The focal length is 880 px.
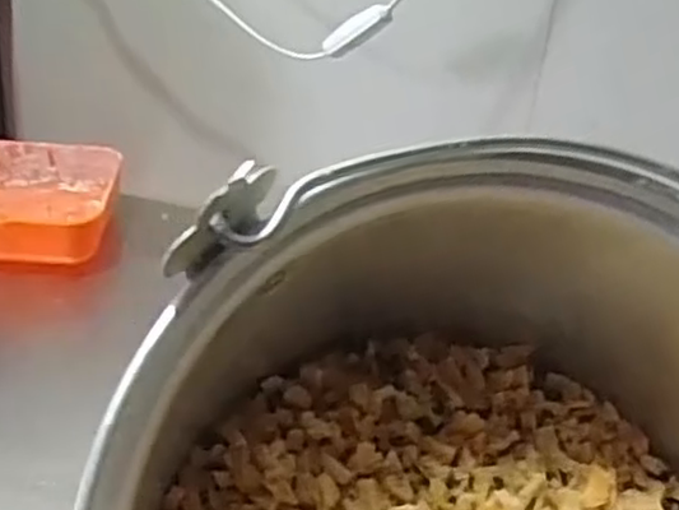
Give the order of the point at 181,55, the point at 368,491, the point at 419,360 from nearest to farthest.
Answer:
the point at 368,491
the point at 419,360
the point at 181,55

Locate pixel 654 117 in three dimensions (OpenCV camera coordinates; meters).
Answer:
(0.281, -0.122, 0.777)

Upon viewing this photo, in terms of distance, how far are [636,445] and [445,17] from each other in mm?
465

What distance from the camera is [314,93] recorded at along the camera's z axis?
0.811 m

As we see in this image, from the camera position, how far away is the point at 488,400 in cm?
40.2

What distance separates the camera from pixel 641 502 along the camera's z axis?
1.270 ft

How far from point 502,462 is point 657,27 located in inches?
20.28

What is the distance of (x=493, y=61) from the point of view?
0.761 m

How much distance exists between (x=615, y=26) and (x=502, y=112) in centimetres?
12.4

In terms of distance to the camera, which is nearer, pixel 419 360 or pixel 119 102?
pixel 419 360

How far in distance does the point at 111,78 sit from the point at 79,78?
30 millimetres

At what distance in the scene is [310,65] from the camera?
0.798 meters

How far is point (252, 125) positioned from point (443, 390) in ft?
1.650

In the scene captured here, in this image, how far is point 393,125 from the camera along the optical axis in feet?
2.608

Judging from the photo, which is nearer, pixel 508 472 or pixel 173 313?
pixel 173 313

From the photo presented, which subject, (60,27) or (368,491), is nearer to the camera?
(368,491)

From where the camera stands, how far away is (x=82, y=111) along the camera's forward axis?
34.08 inches

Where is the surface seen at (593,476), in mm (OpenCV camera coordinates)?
(109, 95, 374)

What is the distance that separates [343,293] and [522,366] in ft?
0.303

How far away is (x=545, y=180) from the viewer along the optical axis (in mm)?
320

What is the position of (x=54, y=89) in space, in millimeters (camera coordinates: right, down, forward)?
(-275, -159, 861)

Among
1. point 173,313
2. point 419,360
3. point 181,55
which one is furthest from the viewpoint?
point 181,55

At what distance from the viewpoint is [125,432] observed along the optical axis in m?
0.251
